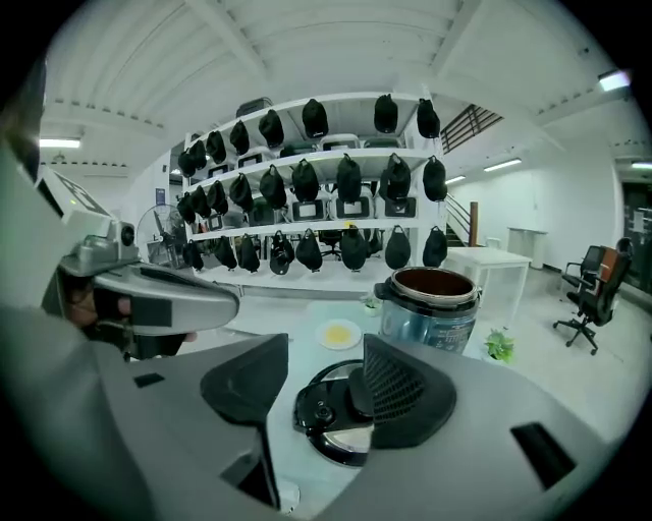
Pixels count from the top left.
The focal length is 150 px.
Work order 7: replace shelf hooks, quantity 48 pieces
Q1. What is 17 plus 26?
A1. It is 43

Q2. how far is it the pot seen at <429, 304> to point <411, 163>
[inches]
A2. 39.8 inches.

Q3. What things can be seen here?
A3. Gripper, pot, small plant, shelves, black hanging items, fan, office chairs, white table, stairs

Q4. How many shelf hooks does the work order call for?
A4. The work order calls for 48 pieces.

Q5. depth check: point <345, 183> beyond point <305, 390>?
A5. Yes.

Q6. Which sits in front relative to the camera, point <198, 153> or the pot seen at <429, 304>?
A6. The pot seen at <429, 304>.

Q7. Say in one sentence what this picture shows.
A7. It is a wide fisheye view from a gripper over a table with a pot on it, in a white room with shelves of black hanging items.

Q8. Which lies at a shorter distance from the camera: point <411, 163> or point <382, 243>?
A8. Point <411, 163>.

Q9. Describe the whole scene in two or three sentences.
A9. A gripper reaches over a pale table holding a pot, a small plant, a yellow and white round item and a black and silver object. Behind the table, white shelves are hung with rows of black bags or caps. The room is bright and white, with office chairs and a white table on the right and a fan on the left.

